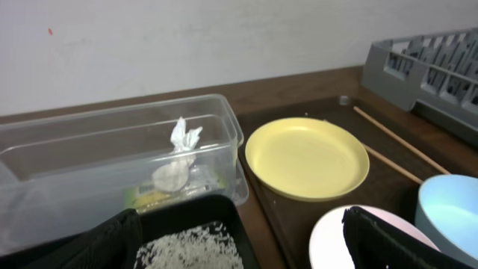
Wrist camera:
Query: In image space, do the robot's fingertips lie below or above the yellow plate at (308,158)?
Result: In the camera image, the robot's fingertips are below the yellow plate at (308,158).
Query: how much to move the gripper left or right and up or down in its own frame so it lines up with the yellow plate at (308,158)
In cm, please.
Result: It's 10.7 centimetres to the right and 13.1 centimetres down in the gripper's frame.
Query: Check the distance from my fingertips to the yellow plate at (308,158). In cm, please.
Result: 31.2 centimetres, roughly.
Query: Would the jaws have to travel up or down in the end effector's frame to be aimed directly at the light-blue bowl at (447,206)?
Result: Shift down.
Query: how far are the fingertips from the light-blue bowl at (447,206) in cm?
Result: Something like 32.4 centimetres.
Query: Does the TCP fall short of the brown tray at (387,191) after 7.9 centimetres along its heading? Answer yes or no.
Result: Yes
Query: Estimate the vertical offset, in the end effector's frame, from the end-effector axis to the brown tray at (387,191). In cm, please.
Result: The up/down move of the end effector in its own frame that lines it up with the brown tray at (387,191) is 14.4 centimetres down.
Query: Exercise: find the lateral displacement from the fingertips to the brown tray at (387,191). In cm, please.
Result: It's 20.1 centimetres to the right.
